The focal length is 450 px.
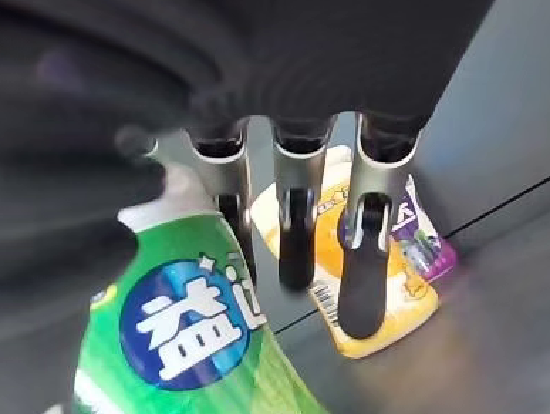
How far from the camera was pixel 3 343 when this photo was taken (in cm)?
5.8

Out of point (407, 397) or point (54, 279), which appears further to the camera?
point (407, 397)

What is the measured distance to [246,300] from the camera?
4.73 inches

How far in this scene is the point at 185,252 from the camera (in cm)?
11.7

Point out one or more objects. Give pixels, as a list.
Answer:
- orange label [402,298]

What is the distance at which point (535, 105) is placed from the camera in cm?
29.1

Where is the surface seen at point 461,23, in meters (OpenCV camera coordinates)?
(0.029, -0.028, 0.074)

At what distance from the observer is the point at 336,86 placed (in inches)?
3.41

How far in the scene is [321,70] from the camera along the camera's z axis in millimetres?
83

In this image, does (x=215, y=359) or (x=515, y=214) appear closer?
(x=215, y=359)

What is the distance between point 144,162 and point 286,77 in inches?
1.20

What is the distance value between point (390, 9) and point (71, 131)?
4.8 centimetres

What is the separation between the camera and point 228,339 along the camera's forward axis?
0.111 m

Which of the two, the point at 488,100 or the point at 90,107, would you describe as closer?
the point at 90,107

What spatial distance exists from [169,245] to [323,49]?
6.3 cm

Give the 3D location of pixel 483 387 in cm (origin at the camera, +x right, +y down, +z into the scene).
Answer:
(6.2, 5.3, 12.6)

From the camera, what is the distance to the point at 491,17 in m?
0.290

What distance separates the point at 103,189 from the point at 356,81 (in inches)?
1.95
